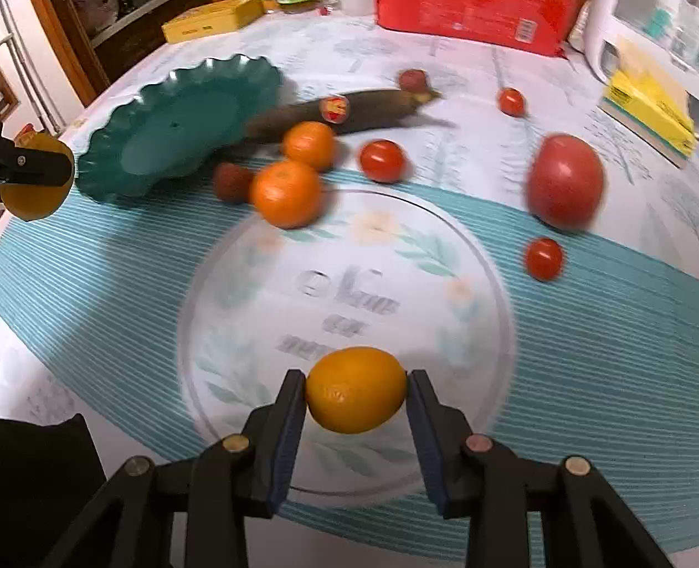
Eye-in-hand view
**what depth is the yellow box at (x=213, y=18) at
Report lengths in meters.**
0.433 metres

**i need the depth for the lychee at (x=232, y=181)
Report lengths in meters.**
0.219 metres

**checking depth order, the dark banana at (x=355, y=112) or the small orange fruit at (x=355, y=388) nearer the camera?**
The small orange fruit

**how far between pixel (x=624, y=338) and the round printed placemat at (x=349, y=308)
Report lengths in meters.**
0.186 metres

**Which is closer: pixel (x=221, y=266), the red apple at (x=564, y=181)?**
The red apple at (x=564, y=181)

